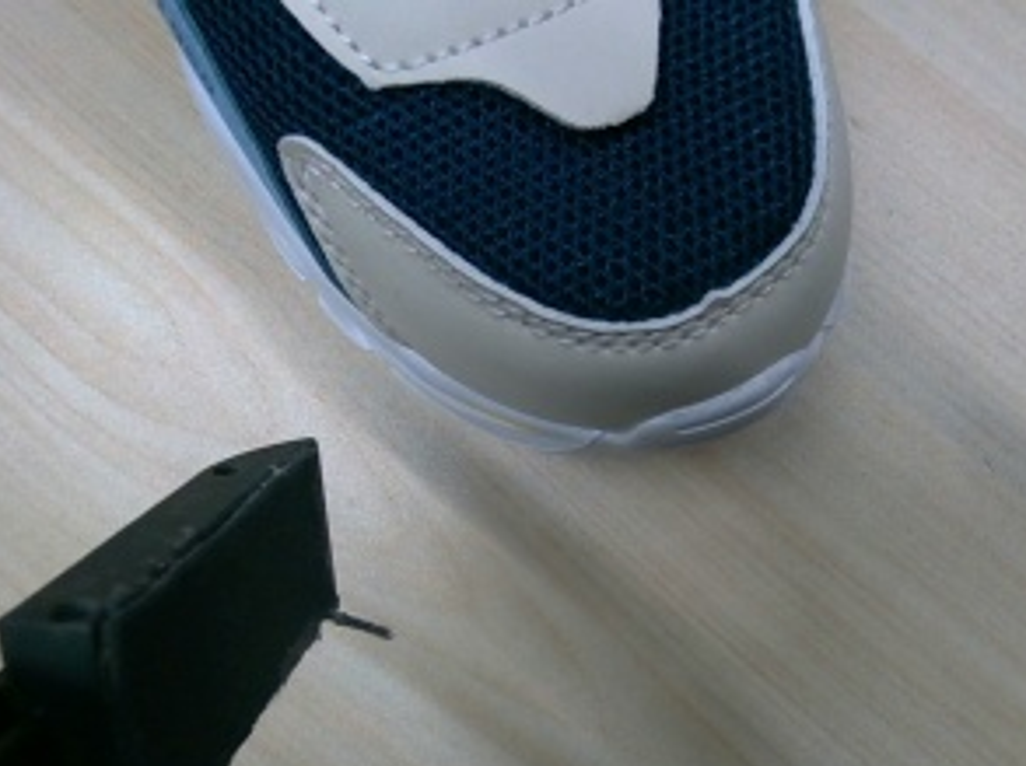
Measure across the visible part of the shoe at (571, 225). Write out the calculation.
Physical size ≈ 8.0 cm
Edges: (267, 225), (845, 225)
Apparent size = 845 − 267 = 578 px
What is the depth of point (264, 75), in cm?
9.1
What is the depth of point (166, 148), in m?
0.14
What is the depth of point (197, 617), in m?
0.07
